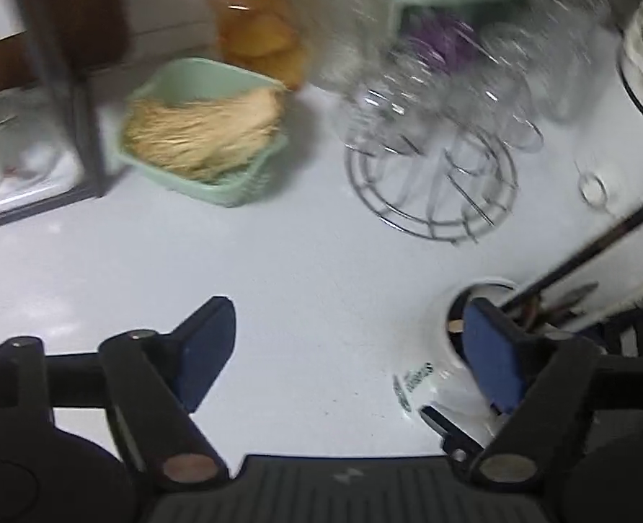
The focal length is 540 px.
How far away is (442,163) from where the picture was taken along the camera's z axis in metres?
0.519

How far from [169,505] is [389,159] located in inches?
19.20

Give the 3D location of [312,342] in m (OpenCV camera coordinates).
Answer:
(-0.007, 0.065, 0.433)

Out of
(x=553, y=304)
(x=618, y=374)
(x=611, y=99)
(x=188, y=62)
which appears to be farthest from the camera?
(x=188, y=62)

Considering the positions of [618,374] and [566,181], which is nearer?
[618,374]

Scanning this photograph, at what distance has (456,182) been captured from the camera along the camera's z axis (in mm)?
509

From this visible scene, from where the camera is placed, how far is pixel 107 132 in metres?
0.521

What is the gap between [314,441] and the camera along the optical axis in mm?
395

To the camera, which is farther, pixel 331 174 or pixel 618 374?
pixel 331 174

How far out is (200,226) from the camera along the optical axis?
1.565 ft

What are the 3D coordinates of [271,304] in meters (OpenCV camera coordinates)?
(-0.041, 0.035, 0.447)

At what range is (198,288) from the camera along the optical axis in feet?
1.475

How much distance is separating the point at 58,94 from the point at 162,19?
207mm

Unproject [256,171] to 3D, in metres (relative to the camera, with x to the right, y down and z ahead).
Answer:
(-0.054, -0.073, 0.440)

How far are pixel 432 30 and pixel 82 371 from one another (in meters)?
0.415

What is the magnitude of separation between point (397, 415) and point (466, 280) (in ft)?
0.442

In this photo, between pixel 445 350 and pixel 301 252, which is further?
pixel 301 252

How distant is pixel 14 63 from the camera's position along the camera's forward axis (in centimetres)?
41.1

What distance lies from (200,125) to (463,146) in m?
0.262

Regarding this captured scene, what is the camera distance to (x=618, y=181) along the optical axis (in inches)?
18.03

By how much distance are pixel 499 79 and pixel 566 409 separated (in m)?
0.431

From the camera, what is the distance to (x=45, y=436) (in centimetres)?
6.4

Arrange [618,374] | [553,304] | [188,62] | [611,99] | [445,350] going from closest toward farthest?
1. [618,374]
2. [553,304]
3. [445,350]
4. [611,99]
5. [188,62]
